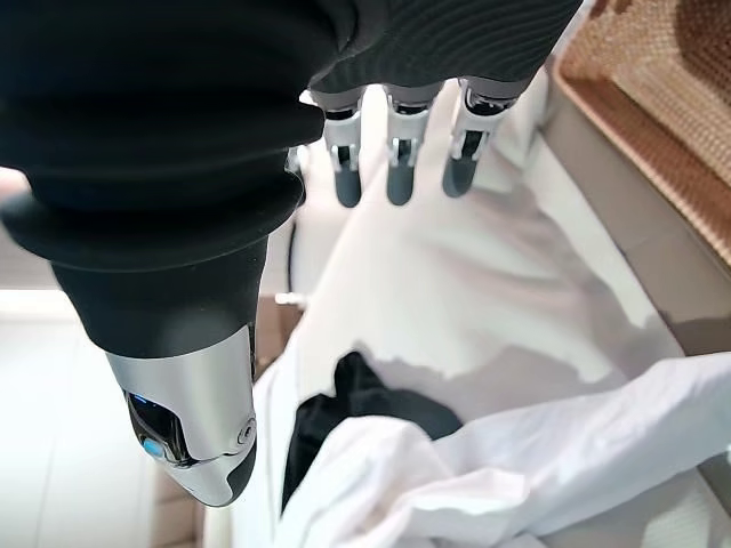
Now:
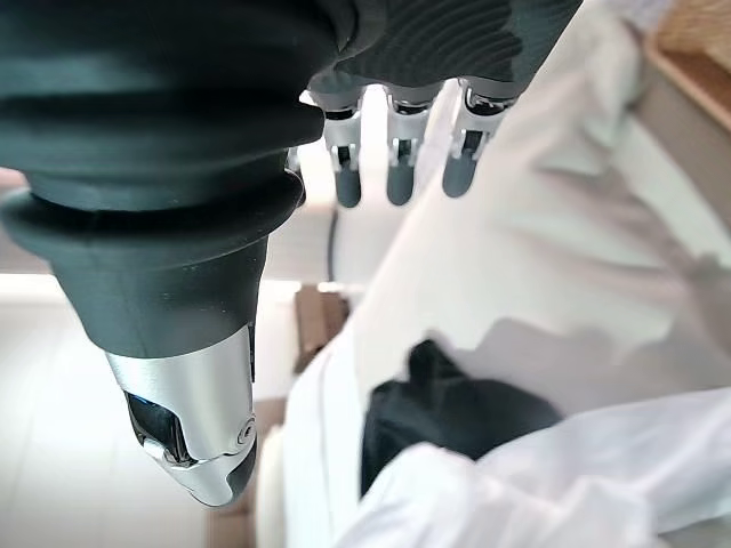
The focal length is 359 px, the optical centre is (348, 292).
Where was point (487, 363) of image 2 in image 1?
[402, 373]
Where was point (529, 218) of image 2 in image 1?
[444, 232]
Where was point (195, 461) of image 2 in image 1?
on the gripper
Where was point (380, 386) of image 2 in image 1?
[307, 401]
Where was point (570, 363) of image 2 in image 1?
[474, 372]
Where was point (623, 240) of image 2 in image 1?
[525, 254]
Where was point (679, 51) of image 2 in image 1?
[584, 78]
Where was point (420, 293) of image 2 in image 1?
[351, 305]
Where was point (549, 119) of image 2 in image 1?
hidden
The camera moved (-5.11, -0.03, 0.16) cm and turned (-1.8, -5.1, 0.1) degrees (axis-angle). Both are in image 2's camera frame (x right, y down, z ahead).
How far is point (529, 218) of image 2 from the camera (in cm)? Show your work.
In image 1: (444, 232)
Lens distortion: small
With the camera's turn undone = (444, 232) rotated by (1.8, 5.1, -0.1) degrees = (480, 218)
Parallax in x = 480 - 529 = -49 px
Pixels from centre = 480 - 348 = 132 px
Depth = (focal length * move right - pixels from centre * move ahead) / parallax = (359 * (-5.11) - 132 * 0.16) / (-49) = (-1834.49 - 21.12) / (-49) = -1855.61 / (-49) = 37.9 cm
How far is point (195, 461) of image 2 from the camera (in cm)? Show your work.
In image 1: it moves with the camera, so can't triangulate
Estimated depth ~ 10.5 cm
